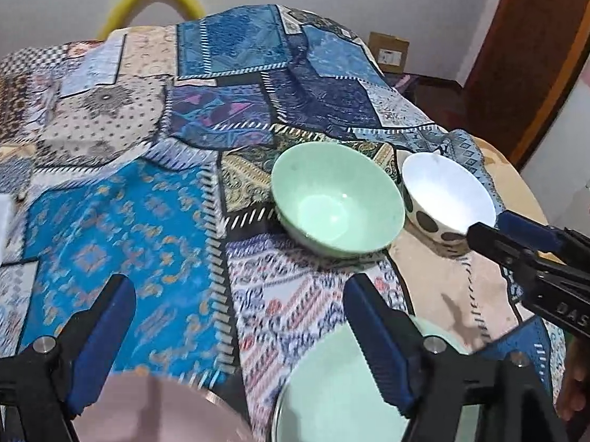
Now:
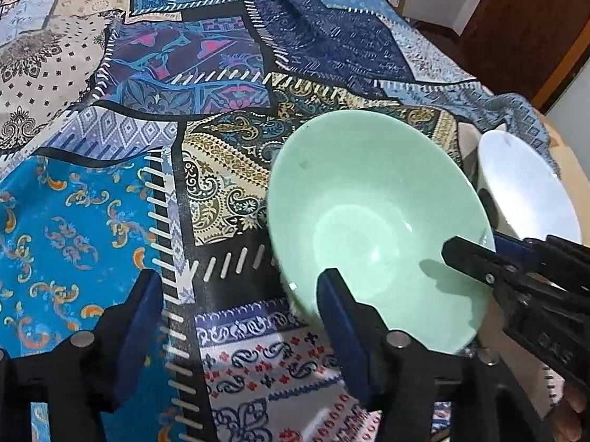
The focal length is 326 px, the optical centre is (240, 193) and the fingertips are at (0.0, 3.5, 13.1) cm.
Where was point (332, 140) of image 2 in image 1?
[308, 156]
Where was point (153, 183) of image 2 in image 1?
[205, 180]
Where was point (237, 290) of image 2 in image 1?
[249, 231]
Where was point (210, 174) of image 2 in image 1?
[237, 176]
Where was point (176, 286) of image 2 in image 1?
[216, 230]
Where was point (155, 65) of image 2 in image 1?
[202, 117]
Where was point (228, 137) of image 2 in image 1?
[247, 157]
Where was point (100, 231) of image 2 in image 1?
[174, 202]
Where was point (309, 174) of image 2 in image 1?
[295, 172]
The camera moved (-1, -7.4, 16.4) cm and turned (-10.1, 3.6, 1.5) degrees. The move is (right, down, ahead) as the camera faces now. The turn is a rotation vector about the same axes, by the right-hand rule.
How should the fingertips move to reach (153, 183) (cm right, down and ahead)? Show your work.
In image 1: (205, 180)
Lens distortion: small
Without the rotation = (205, 180) rotated by (10.1, -3.6, -1.5) degrees = (182, 122)
Disparity in y = 122 − 183 = -61 px
Pixels from centre = 122 − 193 = -71 px
Depth = (focal length × move down − pixels from centre × move ahead) / disparity = (326 × (-7.4) − (-71) × 16.4) / (-61) = (-2412.4 − (-1164.4)) / (-61) = -1248 / (-61) = 20.5 cm
Right of the camera ≈ -5.7 cm
Down from the camera ≈ -0.7 cm
From the fingertips = (right, down, depth) − fingertips = (-5.7, -0.7, 20.5) − (0.0, 3.5, 13.1) = (-5.7, -4.2, 7.4) cm
Between the fingers? no
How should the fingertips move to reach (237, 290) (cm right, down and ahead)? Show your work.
In image 1: (249, 231)
Lens distortion: small
Without the rotation = (249, 231) rotated by (10.1, -3.6, -1.5) degrees = (229, 173)
Disparity in y = 173 − 290 = -117 px
Pixels from centre = 173 − 193 = -20 px
Depth = (focal length × move down − pixels from centre × move ahead) / disparity = (326 × (-7.4) − (-20) × 16.4) / (-117) = (-2412.4 − (-328)) / (-117) = -2084.4 / (-117) = 17.8 cm
Right of the camera ≈ -0.2 cm
Down from the camera ≈ 5.5 cm
From the fingertips = (right, down, depth) − fingertips = (-0.2, 5.5, 17.8) − (0.0, 3.5, 13.1) = (-0.2, 2.0, 4.7) cm
Between the fingers? no
